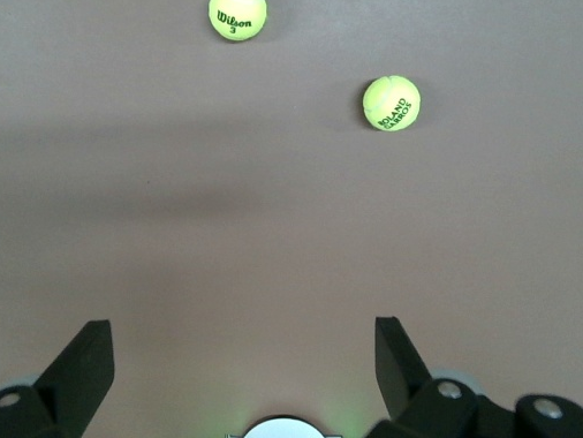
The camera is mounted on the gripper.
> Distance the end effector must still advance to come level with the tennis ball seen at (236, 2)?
Approx. 0.364 meters
